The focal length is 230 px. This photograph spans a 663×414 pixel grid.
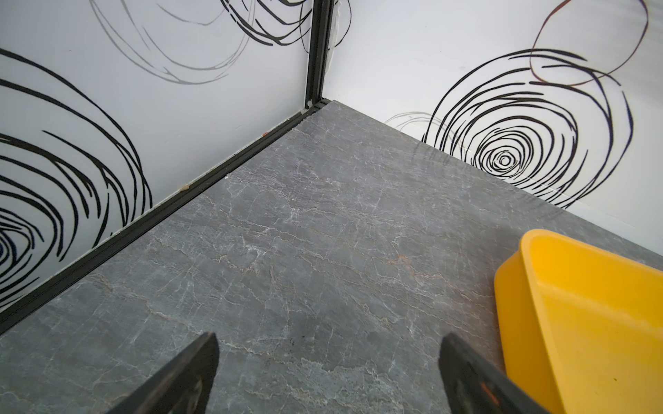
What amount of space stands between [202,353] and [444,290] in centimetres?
27.3

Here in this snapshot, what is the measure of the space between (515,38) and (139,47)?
1.728 ft

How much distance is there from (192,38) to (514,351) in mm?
474

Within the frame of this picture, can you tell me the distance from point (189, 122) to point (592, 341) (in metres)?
0.563

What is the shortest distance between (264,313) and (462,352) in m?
0.191

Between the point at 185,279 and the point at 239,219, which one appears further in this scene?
the point at 239,219

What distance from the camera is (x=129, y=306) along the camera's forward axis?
0.690 feet

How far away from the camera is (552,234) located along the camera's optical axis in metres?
0.266

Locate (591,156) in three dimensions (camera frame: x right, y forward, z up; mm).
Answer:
(459, 406, 88)

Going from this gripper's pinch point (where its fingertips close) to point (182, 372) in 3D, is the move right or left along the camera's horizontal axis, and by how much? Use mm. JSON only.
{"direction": "left", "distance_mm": 46}

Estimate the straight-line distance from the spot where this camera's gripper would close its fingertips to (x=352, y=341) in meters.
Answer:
0.150

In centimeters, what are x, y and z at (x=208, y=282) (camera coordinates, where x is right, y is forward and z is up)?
(-12.3, 23.6, -7.0)

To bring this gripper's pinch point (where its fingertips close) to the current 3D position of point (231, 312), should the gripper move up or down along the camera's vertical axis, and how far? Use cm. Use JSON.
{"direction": "down", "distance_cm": 4.2}

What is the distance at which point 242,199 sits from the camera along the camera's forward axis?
0.308 metres

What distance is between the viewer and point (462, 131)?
47.9 centimetres

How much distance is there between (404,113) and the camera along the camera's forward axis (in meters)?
0.514

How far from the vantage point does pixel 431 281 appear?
28.3 cm

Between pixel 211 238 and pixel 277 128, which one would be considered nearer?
pixel 211 238

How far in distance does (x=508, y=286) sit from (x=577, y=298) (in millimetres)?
128

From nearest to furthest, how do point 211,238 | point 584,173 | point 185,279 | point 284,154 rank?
point 185,279 < point 211,238 < point 284,154 < point 584,173

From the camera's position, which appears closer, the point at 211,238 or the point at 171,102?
the point at 211,238

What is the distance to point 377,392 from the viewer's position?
204 mm

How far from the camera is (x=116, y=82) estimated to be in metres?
0.238

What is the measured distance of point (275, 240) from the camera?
280mm

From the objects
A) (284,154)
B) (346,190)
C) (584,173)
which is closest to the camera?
(346,190)

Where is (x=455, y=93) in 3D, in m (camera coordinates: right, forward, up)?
(0.246, 0.452, 0.212)

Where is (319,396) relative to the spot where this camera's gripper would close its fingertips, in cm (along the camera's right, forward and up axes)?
(-0.8, 10.0, -9.7)
